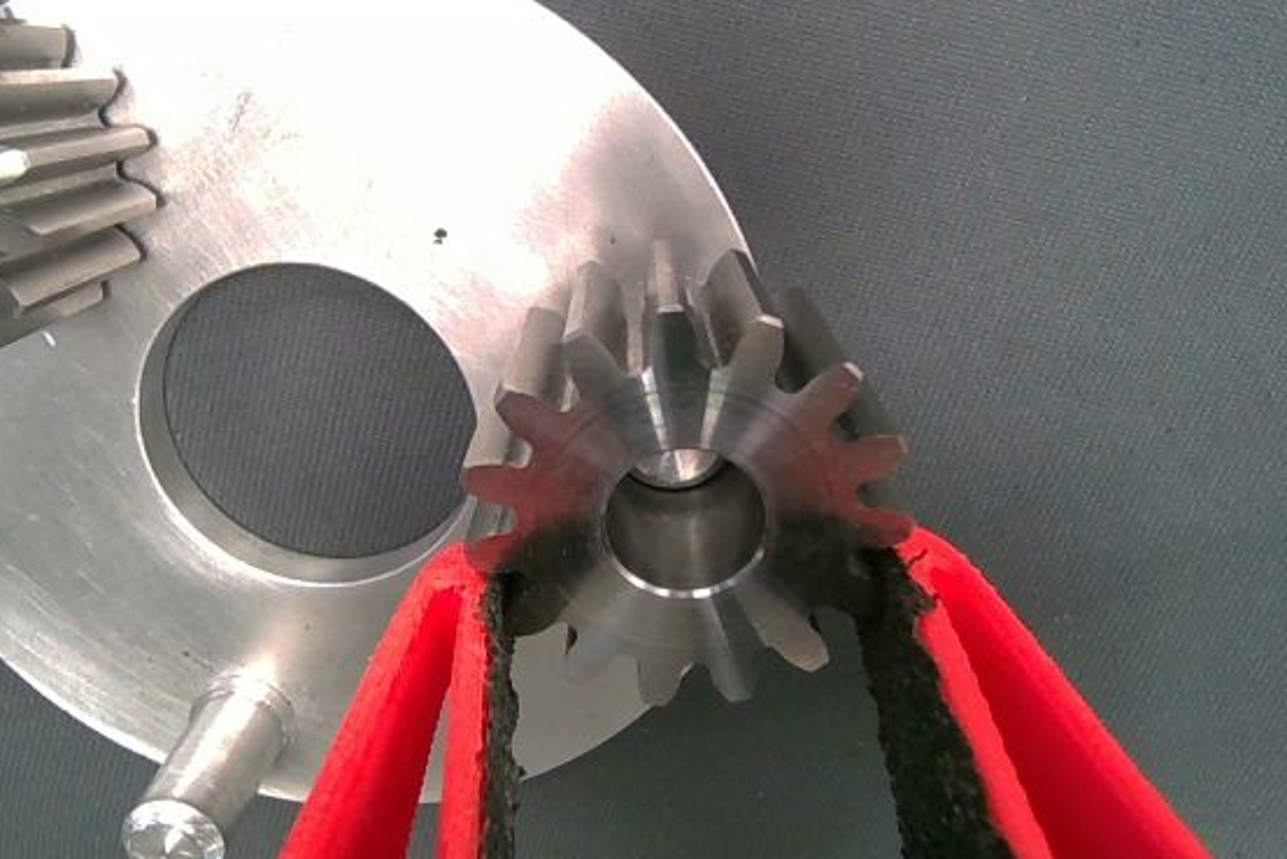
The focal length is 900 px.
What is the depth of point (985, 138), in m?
0.12
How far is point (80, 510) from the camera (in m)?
0.14
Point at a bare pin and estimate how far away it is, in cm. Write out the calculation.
Location: (205, 797)
Endpoints: (169, 756), (247, 802)
Apparent span = √((247 − 169)² + (802 − 756)²) = 91 px
True span ≈ 1.3 cm
Distance from the camera = focal length × true span ÷ apparent span = 900 × 1.3 ÷ 91 = 12.9 cm
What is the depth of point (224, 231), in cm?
12.4
